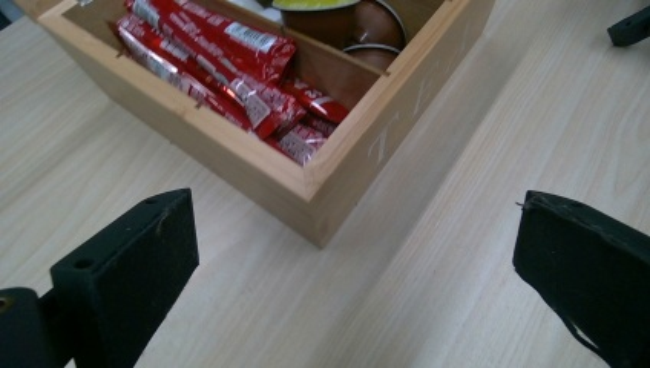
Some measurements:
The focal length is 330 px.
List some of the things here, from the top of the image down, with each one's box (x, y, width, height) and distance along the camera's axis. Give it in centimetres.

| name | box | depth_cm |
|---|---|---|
| wooden box | [17, 0, 477, 245] | 14.9 |
| red stick packet | [126, 0, 170, 84] | 18.9 |
| red stick packet | [115, 14, 138, 116] | 20.1 |
| red stick packet | [282, 77, 66, 47] | 20.4 |
| red stick packet | [265, 124, 62, 42] | 19.2 |
| black plastic part | [51, 190, 148, 178] | 7.0 |

